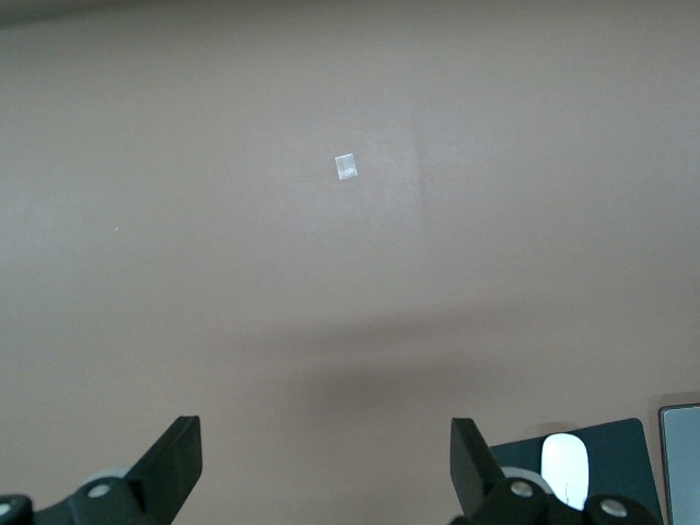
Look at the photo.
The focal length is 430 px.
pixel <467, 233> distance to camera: 21.5 in
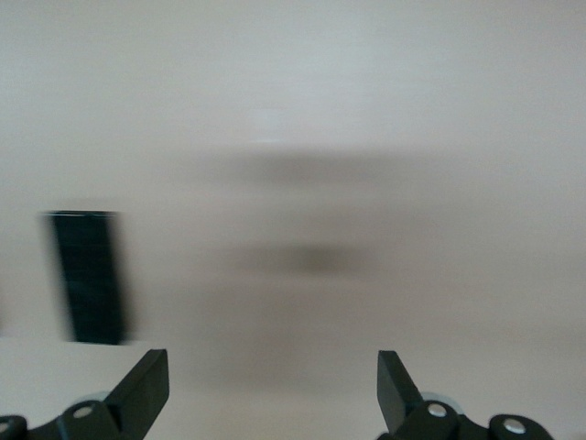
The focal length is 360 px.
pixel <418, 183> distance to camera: 13.5 in
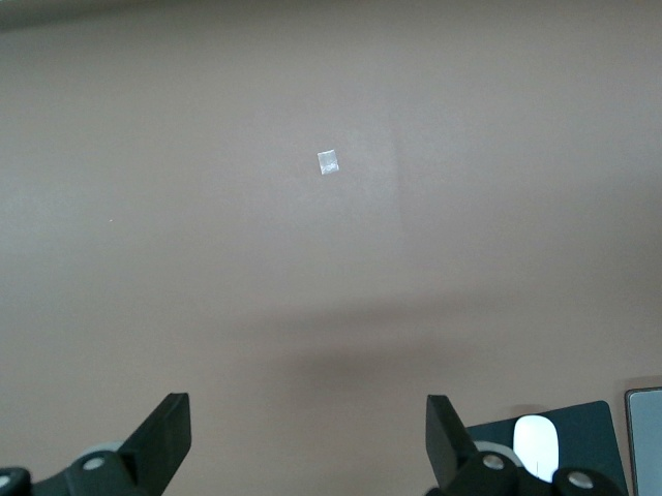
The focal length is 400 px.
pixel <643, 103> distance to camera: 20.2 in
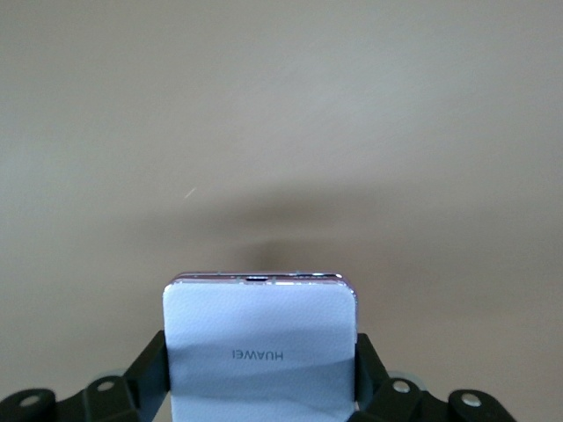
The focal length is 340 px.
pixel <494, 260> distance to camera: 10.6 in
